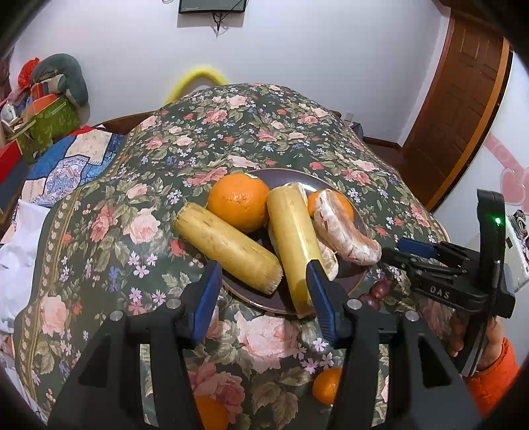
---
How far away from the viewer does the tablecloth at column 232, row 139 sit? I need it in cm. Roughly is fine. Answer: The camera is separated from the tablecloth at column 232, row 139 by 41 centimeters.
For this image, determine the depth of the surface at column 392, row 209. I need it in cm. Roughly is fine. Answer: The distance from the camera to the surface at column 392, row 209 is 29 centimeters.
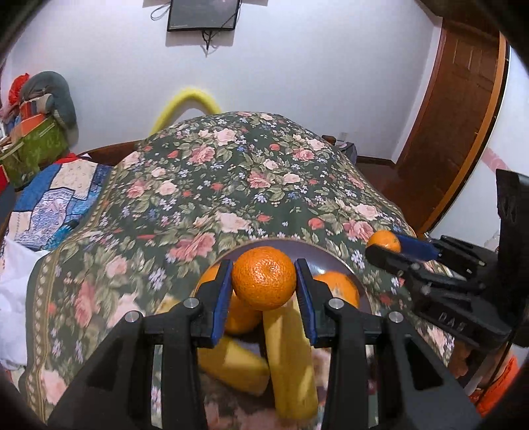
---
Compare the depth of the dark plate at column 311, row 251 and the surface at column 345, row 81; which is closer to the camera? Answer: Comparing the dark plate at column 311, row 251 with the surface at column 345, row 81, the nearer to the camera is the dark plate at column 311, row 251.
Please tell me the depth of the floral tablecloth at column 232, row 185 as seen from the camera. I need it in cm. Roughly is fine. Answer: Along the camera's viewing axis, the floral tablecloth at column 232, row 185 is 38 centimeters out.
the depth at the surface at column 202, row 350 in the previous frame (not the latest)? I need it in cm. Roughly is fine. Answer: The surface at column 202, row 350 in the previous frame (not the latest) has a depth from the camera of 13 centimeters.
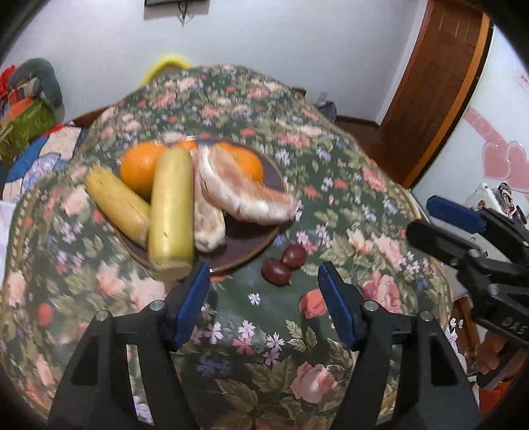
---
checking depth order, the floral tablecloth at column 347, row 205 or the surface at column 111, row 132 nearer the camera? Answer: Comparing how far the floral tablecloth at column 347, row 205 and the surface at column 111, row 132 are from the camera, the nearer is the floral tablecloth at column 347, row 205.
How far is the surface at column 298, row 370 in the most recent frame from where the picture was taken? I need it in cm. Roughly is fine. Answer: From where the picture was taken, the surface at column 298, row 370 in the most recent frame is about 12 centimeters away.
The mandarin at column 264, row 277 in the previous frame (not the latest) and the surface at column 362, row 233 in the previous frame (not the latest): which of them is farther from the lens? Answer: Of the mandarin at column 264, row 277 in the previous frame (not the latest) and the surface at column 362, row 233 in the previous frame (not the latest), the one farther from the camera is the surface at column 362, row 233 in the previous frame (not the latest).
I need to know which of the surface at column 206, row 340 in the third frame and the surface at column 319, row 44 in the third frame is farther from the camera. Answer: Of the surface at column 206, row 340 in the third frame and the surface at column 319, row 44 in the third frame, the more remote from the camera is the surface at column 319, row 44 in the third frame.
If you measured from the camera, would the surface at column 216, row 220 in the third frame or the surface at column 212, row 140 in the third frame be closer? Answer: Looking at the surface at column 216, row 220 in the third frame and the surface at column 212, row 140 in the third frame, what sits nearer the lens is the surface at column 216, row 220 in the third frame.
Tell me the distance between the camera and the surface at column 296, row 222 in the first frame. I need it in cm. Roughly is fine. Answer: The range from the camera to the surface at column 296, row 222 in the first frame is 16 centimeters.
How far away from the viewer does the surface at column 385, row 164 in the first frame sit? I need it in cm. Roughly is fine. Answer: The distance between the lens and the surface at column 385, row 164 in the first frame is 46 centimeters.
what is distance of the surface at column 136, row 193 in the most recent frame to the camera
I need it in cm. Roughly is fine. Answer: The camera sees the surface at column 136, row 193 in the most recent frame at a depth of 18 centimeters.
